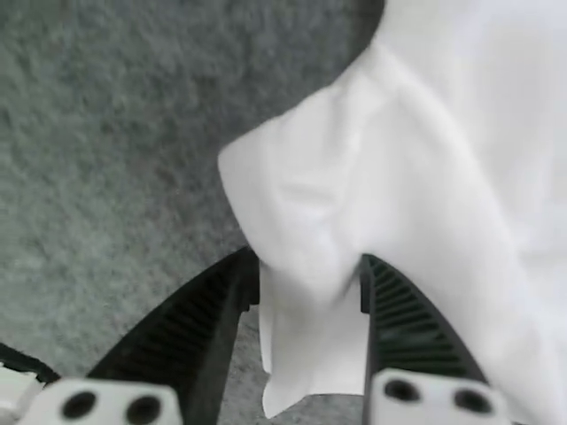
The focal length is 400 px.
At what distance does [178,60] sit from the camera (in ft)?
0.284

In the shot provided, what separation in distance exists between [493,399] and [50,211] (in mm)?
119

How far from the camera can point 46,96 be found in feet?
0.317

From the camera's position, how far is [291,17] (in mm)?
78

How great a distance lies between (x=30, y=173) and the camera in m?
0.111

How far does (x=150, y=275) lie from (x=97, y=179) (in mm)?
35

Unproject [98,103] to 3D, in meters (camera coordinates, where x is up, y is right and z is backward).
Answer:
(0.025, -0.042, -0.096)

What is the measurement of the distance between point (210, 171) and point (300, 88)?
31mm

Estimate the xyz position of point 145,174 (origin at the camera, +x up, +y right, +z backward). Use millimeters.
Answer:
(9, -35, -105)

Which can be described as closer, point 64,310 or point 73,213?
point 73,213

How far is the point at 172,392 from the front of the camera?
7.7cm

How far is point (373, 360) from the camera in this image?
85 millimetres

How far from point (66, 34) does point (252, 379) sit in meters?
0.125

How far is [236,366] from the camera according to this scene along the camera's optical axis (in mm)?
148

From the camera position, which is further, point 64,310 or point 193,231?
point 64,310

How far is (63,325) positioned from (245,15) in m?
0.129

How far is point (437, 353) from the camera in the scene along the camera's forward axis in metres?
0.085

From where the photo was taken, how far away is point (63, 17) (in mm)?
85

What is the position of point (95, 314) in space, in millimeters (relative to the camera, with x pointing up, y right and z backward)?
(-37, -64, -142)

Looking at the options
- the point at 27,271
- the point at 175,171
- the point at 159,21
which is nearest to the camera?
the point at 159,21

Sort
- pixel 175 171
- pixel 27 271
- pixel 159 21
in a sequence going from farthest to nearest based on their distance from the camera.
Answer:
pixel 27 271, pixel 175 171, pixel 159 21

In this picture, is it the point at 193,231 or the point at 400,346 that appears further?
the point at 193,231

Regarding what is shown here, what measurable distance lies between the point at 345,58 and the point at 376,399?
0.067m
